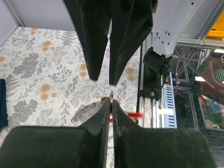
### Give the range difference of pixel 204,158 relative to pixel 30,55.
Roughly -616 mm.

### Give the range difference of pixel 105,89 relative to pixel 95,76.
Roughly 386 mm.

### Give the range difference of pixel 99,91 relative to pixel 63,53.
Roughly -123 mm.

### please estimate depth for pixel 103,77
Roughly 572 mm.

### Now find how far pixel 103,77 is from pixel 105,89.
Roughly 56 mm.

